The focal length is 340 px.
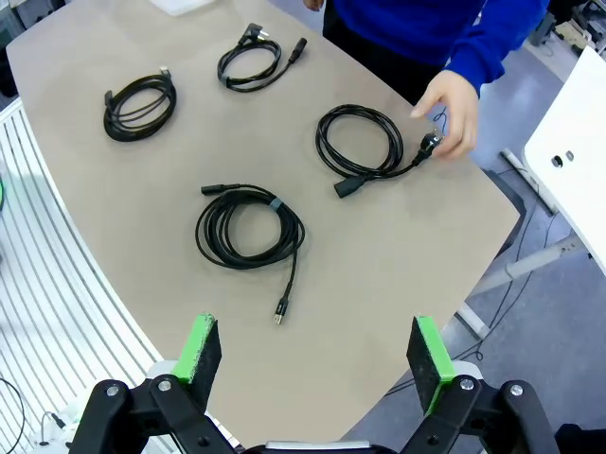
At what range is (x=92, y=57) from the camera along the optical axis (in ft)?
1.888

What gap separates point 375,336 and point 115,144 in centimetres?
51.2

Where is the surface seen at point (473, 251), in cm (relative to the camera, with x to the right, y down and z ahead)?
(27.9, 2.9, 51.4)

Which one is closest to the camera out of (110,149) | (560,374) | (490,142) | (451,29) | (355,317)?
(355,317)

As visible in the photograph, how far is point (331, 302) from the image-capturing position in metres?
0.459

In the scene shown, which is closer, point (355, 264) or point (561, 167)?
point (355, 264)

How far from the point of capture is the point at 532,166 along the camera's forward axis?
62.2cm

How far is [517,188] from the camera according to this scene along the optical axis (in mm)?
1710

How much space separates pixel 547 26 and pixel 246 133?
3.456m

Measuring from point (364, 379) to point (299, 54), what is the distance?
582 millimetres

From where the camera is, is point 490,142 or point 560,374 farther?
point 490,142

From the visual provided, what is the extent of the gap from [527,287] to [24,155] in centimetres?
208.7

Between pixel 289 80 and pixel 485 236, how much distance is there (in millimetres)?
447

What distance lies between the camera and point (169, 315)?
0.425 meters

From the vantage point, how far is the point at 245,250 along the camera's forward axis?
18.52 inches

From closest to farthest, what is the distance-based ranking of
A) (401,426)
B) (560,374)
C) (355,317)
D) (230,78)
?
(355,317) < (230,78) < (401,426) < (560,374)

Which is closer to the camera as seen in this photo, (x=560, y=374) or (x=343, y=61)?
(x=343, y=61)

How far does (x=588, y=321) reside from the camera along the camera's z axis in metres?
1.463

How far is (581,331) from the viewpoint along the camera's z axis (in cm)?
143.5

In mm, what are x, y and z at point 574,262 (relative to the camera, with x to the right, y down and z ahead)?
(1608, 172, 1578)

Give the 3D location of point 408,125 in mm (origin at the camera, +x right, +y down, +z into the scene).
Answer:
(193, -199, 588)

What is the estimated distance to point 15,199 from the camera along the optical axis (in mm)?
592

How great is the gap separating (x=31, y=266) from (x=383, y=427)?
4.380ft
